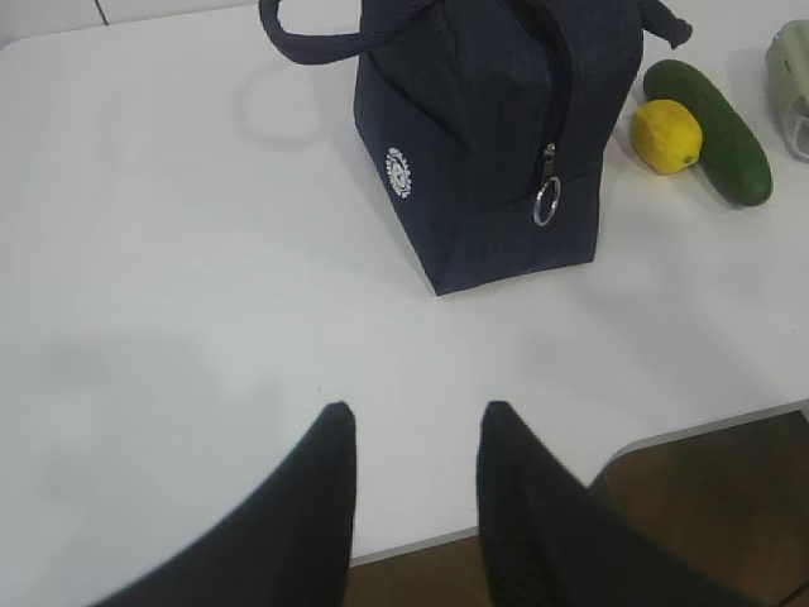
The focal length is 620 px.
Cutting a strip off one side of this photo to lose the white round logo but keep the yellow lemon, which side should I cut, left or right?

Left

To get the yellow lemon farther from the gripper, should someone slide it left or right in the camera image?

Right

